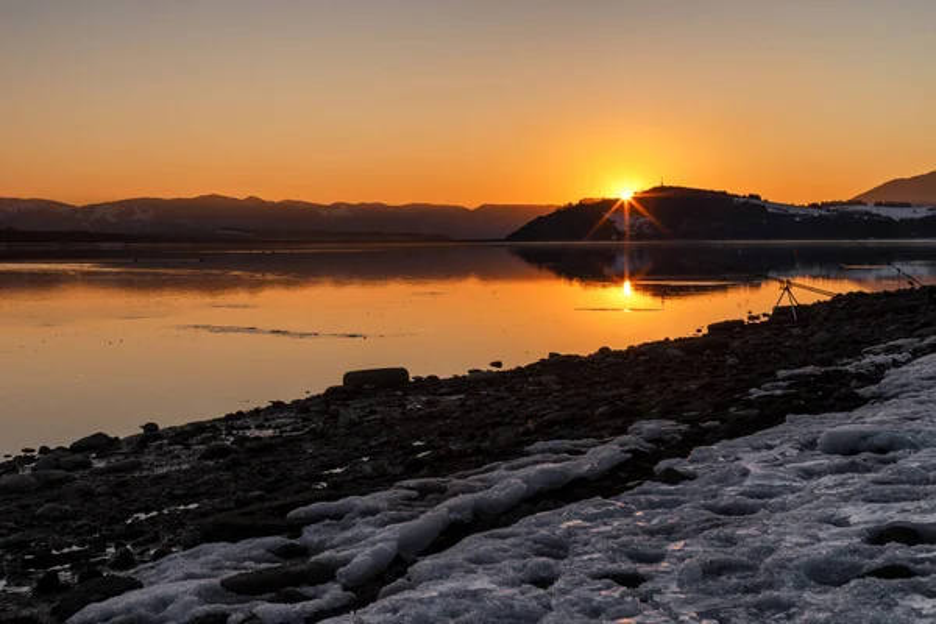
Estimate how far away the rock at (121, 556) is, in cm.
1005.1
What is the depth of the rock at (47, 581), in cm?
917.2
